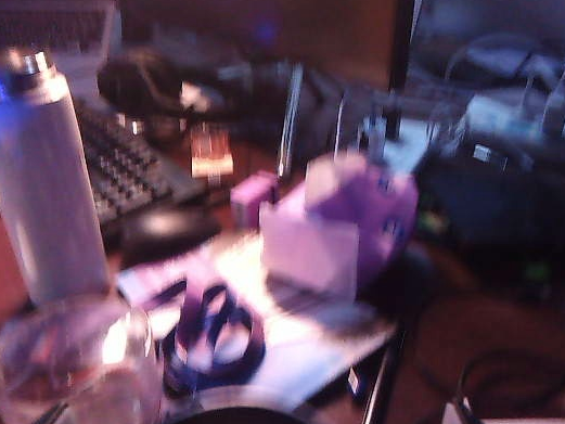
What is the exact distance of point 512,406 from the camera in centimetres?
32.4

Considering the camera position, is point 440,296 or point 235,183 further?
point 235,183

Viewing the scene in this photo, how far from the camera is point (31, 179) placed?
35.6 cm

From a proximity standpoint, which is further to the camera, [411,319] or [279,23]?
[279,23]

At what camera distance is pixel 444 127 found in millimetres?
700

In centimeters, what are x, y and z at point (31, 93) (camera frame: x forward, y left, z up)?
(33.7, 16.5, 7.8)

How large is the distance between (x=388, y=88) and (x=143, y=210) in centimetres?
27.4

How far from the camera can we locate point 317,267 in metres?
0.396

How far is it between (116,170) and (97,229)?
18.5 centimetres

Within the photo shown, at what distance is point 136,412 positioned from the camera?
25.8 centimetres

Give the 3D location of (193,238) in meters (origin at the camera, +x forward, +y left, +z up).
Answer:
(0.481, 0.086, -0.025)

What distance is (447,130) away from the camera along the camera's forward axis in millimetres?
691

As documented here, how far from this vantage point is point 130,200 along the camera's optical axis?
514mm

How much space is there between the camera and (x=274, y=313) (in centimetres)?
39.7

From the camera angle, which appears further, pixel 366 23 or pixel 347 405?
pixel 366 23

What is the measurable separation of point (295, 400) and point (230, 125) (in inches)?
19.95

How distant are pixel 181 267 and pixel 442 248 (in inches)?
10.05

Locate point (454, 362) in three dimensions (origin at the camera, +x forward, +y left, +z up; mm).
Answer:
(359, -127, -111)

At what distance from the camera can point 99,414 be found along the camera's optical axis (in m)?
0.240

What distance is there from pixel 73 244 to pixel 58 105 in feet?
0.352

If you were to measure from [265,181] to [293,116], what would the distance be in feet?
0.698
